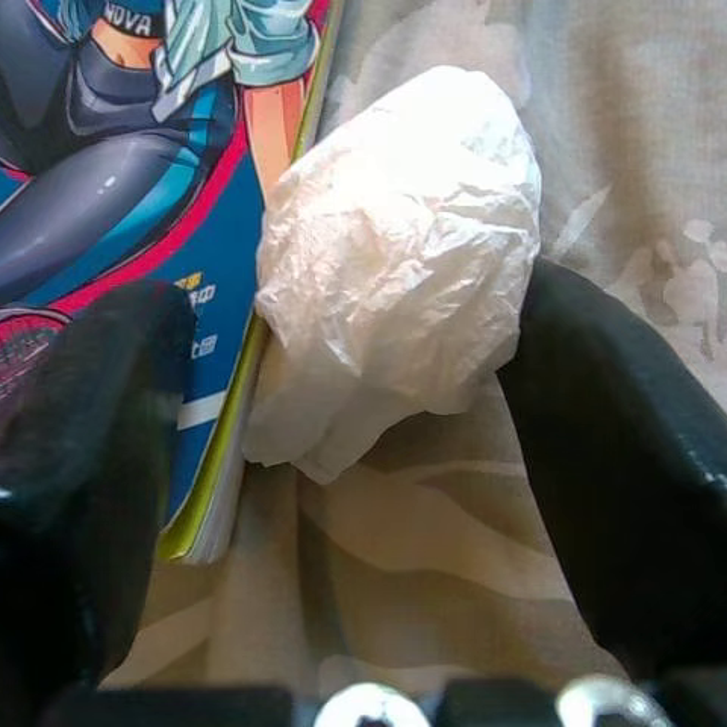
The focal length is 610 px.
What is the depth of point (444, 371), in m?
0.083
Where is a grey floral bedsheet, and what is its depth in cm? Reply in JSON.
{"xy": [659, 180], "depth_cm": 11.3}
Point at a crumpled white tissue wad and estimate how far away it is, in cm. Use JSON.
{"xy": [400, 258], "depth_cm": 7.7}
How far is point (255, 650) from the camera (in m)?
0.118
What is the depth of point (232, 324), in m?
0.103
